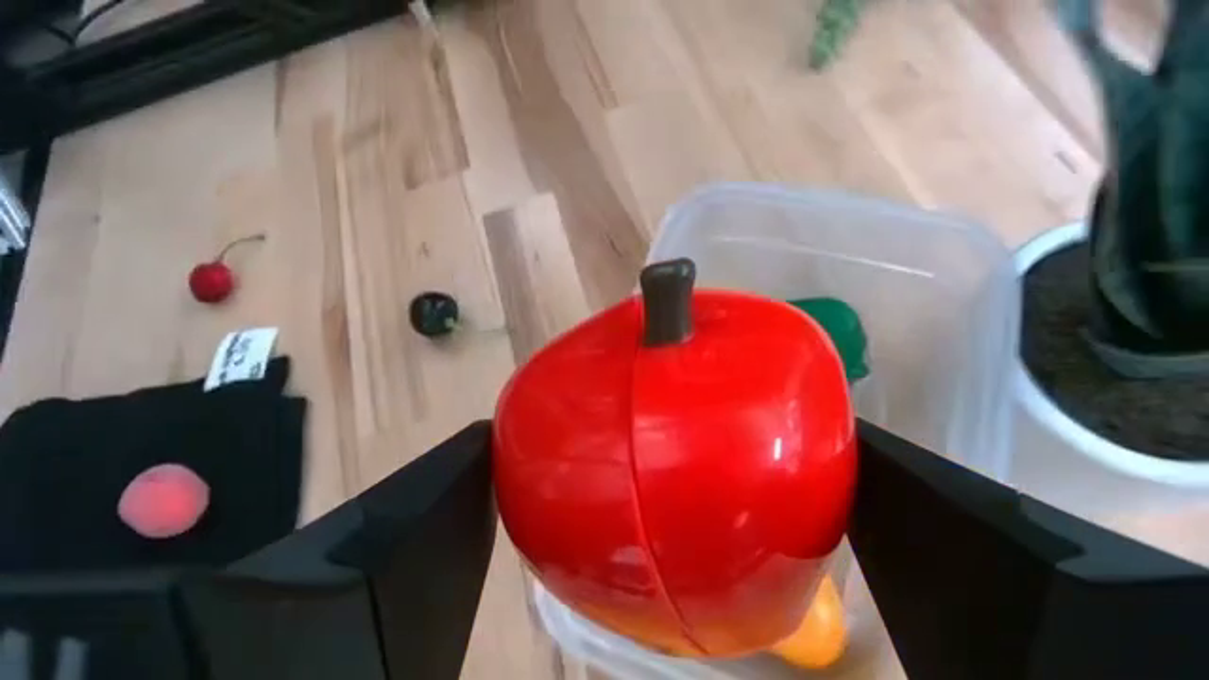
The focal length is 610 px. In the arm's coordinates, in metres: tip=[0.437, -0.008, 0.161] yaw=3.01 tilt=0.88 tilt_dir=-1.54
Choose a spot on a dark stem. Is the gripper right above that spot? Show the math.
Dark stem: pixel (669, 276)
Spot straight below the gripper: (676, 445)
Gap right in the picture ≈ 0.003 m
Gap up in the picture ≈ 0.014 m
Picture right, in the arm's axes = (cos(yaw), sin(yaw)) = (cos(3.01), sin(3.01)) = (-0.991, 0.131)
Picture up, in the arm's axes = (-sin(yaw), cos(yaw)) = (-0.131, -0.991)
Move = gap right × picture right + gap up × picture up = 0.003 × (-0.991, 0.131) + 0.014 × (-0.131, -0.991) = (-0.005, -0.013) m
New position = tip + move = (0.437, -0.008) + (-0.005, -0.013) = (0.432, -0.021) m
Length of the move = √((-0.005)² + (-0.013)²) = 0.014 m
Lined up (within 0.02 m)? 0.014 < 0.02, so yes
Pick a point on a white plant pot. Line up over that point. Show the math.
White plant pot: pixel (1089, 475)
Spot straight below the gripper: (676, 445)
Gap right in the picture ≈ 0.121 m
Gap up in the picture ≈ 0.020 m, after correcting for the viewing angle (in raw pixels, the point is below the landing spot)
Picture right, in the arm's axes = (cos(yaw), sin(yaw)) = (cos(3.01), sin(3.01)) = (-0.991, 0.131)
Picture up, in the arm's axes = (-sin(yaw), cos(yaw)) = (-0.131, -0.991)
Move = gap right × picture right + gap up × picture up = 0.121 × (-0.991, 0.131) + 0.020 × (-0.131, -0.991) = (-0.123, -0.004) m
New position = tip + move = (0.437, -0.008) + (-0.123, -0.004) = (0.314, -0.012) m
Length of the move = √((-0.123)² + (-0.004)²) = 0.123 m
Already lined up (within 0.02 m)? 0.123 ≥ 0.02, so no
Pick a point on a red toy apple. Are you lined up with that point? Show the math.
Red toy apple: pixel (677, 441)
Spot straight below the gripper: (676, 445)
Gap right in the picture ≈ 0.003 m
Gap up in the picture ≈ -0.009 m
Picture right, in the arm's axes = (cos(yaw), sin(yaw)) = (cos(3.01), sin(3.01)) = (-0.991, 0.131)
Picture up, in the arm's axes = (-sin(yaw), cos(yaw)) = (-0.131, -0.991)
Move = gap right × picture right + gap up × picture up = 0.003 × (-0.991, 0.131) + (-0.009) × (-0.131, -0.991) = (-0.002, 0.009) m
New position = tip + move = (0.437, -0.008) + (-0.002, 0.009) = (0.435, 0.001) m
Length of the move = √((-0.002)² + 0.009²) = 0.009 m
Lined up (within 0.02 m)? 0.009 < 0.02, so yes
